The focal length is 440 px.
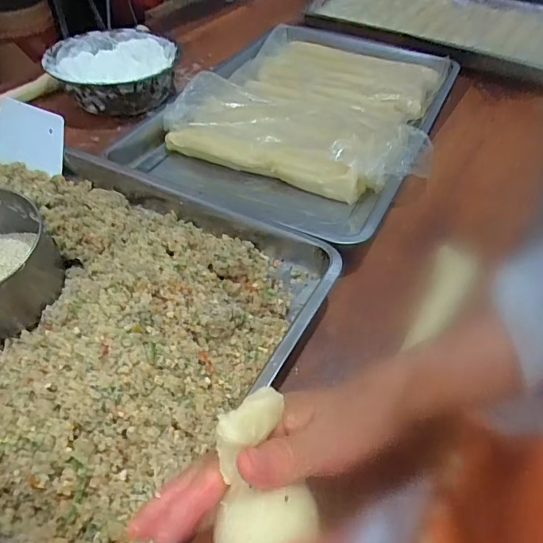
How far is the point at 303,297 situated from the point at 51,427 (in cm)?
26.2

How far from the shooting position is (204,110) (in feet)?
2.243

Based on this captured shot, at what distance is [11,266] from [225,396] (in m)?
0.265

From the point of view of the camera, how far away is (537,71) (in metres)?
0.875

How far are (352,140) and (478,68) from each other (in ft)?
1.444

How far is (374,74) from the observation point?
833mm

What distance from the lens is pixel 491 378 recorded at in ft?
1.126

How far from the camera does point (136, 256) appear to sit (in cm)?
45.2

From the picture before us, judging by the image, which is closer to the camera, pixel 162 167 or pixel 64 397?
pixel 64 397

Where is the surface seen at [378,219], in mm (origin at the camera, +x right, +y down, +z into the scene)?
(130, -63, 538)

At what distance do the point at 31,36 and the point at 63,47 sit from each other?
1.019 meters

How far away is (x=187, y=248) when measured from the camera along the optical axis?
0.480m

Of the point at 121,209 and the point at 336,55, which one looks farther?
the point at 336,55

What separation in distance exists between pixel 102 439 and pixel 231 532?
19.7 centimetres

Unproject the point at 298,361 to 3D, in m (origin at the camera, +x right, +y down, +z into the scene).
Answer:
(0.027, 0.091, 0.445)

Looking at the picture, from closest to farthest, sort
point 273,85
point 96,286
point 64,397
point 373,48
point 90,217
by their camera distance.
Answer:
point 64,397 → point 96,286 → point 90,217 → point 273,85 → point 373,48

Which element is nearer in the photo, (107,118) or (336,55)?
(107,118)

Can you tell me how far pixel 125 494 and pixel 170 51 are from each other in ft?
2.520

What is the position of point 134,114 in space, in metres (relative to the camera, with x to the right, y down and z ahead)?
(-0.234, -0.268, 0.755)

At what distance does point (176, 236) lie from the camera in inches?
19.47

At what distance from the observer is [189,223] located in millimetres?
546

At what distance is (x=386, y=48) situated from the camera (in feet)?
2.938

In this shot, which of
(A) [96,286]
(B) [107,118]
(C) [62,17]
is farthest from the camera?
(C) [62,17]
